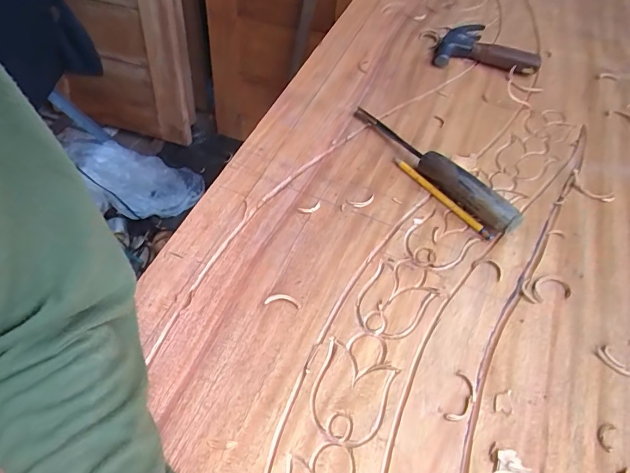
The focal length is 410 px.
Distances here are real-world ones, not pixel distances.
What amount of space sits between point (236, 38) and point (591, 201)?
133.3 cm

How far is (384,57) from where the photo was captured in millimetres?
618

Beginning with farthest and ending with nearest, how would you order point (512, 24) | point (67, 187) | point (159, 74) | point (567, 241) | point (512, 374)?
point (159, 74), point (512, 24), point (567, 241), point (512, 374), point (67, 187)

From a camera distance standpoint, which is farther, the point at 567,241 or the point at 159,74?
the point at 159,74

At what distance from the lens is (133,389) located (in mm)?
301

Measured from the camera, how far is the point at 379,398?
351 millimetres

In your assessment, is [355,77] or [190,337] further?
[355,77]

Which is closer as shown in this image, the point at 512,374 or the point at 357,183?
the point at 512,374

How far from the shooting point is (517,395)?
35.7 cm

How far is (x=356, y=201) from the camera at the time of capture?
0.470m

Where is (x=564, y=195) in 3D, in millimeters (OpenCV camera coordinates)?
(294, -48, 489)

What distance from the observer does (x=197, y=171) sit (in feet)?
5.667

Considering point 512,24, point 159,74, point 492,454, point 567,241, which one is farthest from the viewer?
point 159,74

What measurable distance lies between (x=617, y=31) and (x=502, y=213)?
1.763 feet

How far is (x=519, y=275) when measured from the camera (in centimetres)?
42.8

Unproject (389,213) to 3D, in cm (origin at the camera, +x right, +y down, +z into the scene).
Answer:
(8.3, -2.6, 46.6)

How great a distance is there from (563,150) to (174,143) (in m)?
1.561

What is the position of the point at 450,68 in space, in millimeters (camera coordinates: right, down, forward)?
(203, -252, 623)

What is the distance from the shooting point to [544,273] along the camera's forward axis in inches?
16.80

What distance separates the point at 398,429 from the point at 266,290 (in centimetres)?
16.8

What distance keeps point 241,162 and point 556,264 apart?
36.6 cm

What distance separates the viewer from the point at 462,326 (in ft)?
1.281

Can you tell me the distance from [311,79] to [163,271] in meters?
0.352
